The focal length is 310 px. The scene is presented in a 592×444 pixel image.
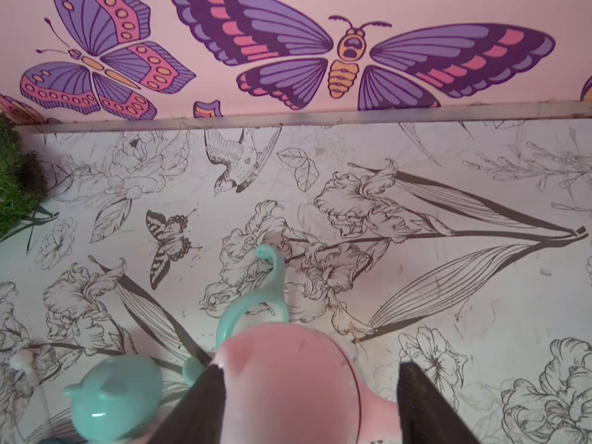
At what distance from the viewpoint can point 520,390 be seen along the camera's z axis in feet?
0.791

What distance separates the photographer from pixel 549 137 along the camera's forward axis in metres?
0.306

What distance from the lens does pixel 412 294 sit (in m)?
0.286

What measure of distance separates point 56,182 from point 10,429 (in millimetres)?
285

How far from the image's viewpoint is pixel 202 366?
0.311m

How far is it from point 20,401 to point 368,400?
1.322 feet

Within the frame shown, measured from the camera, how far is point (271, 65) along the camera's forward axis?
363mm

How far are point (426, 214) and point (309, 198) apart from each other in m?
0.126

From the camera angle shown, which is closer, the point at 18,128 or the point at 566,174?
the point at 566,174

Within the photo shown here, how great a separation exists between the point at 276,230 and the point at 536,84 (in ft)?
1.073

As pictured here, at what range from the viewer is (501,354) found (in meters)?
0.252

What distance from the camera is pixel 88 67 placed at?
0.415 metres

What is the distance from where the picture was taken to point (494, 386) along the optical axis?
24.6cm

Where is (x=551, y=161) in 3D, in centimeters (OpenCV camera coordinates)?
(25.9, -5.7, 29.7)

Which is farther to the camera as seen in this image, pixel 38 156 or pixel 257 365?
pixel 38 156

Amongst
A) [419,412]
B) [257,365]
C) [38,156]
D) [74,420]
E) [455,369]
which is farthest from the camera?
[38,156]

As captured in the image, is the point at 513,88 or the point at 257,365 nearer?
the point at 257,365

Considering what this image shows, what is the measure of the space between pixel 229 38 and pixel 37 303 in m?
0.372

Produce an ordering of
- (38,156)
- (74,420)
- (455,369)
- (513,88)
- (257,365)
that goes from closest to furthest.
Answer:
(257,365)
(455,369)
(74,420)
(513,88)
(38,156)

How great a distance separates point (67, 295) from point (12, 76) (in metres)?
0.323

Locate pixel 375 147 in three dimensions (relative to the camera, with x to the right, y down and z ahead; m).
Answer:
(0.093, -0.081, 0.352)

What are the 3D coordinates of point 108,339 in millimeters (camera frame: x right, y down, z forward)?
(-202, 118, 347)

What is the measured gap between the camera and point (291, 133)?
15.35 inches
